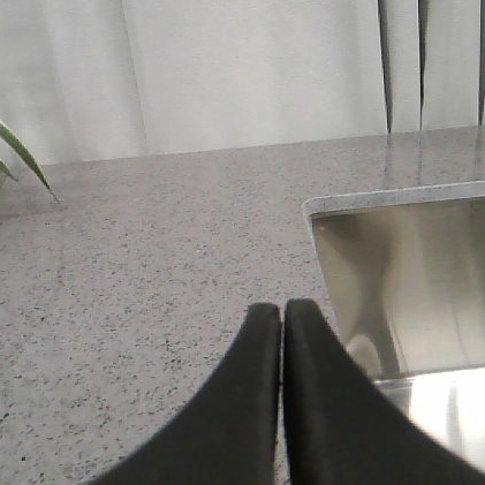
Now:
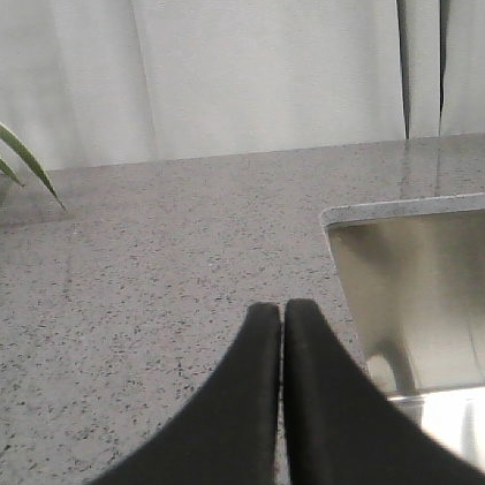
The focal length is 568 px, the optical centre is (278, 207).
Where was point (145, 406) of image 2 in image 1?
[135, 377]
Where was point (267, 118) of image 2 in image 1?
[254, 113]
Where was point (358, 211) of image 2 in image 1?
[340, 201]
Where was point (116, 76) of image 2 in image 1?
[107, 73]
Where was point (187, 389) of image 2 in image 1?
[174, 362]
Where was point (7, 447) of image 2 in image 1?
[6, 415]
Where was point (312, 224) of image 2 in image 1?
[295, 213]
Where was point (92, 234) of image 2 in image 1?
[84, 224]
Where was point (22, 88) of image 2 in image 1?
[15, 85]
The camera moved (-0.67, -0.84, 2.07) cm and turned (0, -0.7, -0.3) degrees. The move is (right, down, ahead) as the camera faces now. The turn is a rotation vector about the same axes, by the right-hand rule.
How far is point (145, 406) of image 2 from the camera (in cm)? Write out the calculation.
Match in image 1: (135, 377)
Lens distortion: small
Corrected for the turn = (135, 377) rotated by (0, 0.7, 0.3) degrees = (141, 376)
Shift in y = 376 - 406 = -30 px
Pixels from centre = 376 - 207 = 169 px
Depth = (focal length * move down - pixels from centre * move ahead) / shift = (568 * (-0.84) - 169 * 2.07) / (-30) = (-477.12 - 349.83) / (-30) = -826.95 / (-30) = 27.6 cm
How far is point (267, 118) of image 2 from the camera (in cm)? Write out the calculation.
Match in image 1: (254, 113)
Lens distortion: small
Corrected for the turn = (254, 113) rotated by (0, 0.7, 0.3) degrees = (261, 113)
Shift in x = 261 - 267 = -6 px, too small to triangulate
Depth: about 62.0 cm
